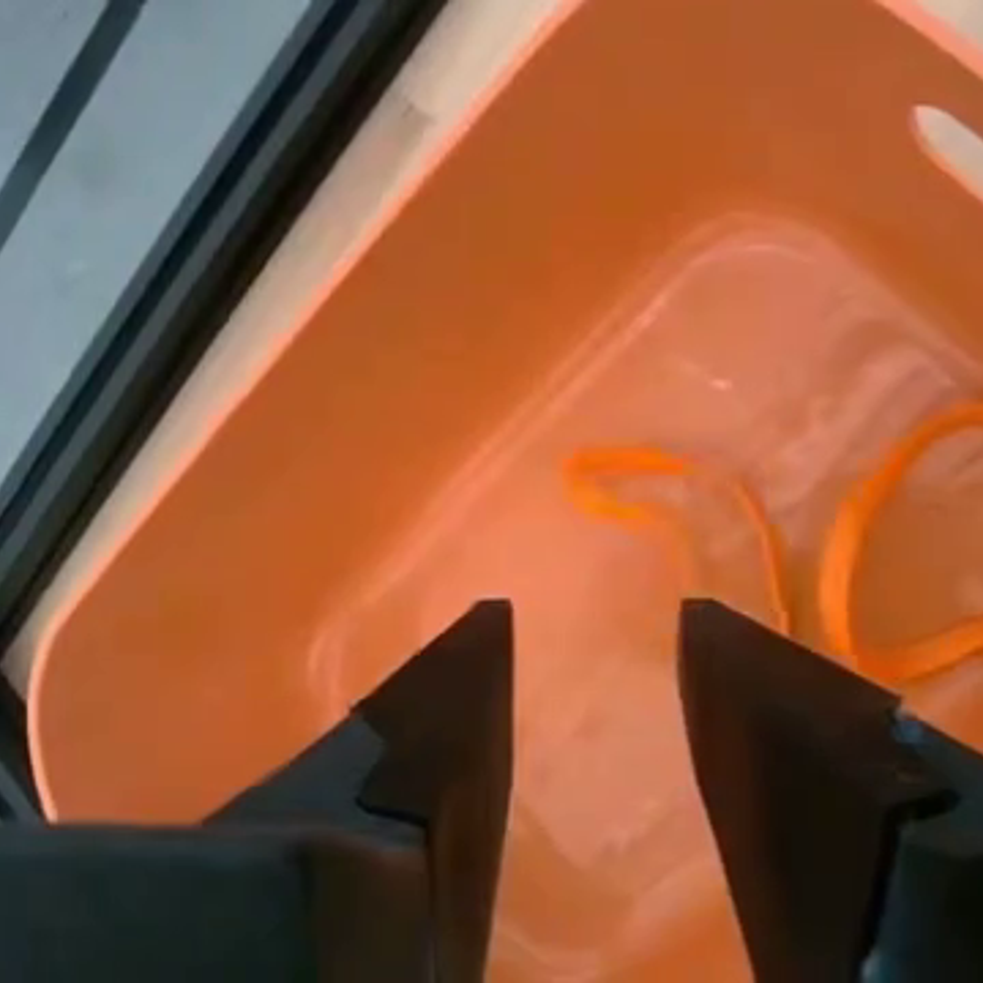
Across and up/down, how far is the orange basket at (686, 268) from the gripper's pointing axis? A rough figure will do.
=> right 3 centimeters, then up 4 centimeters
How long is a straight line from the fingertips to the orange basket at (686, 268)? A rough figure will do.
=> 12 centimeters
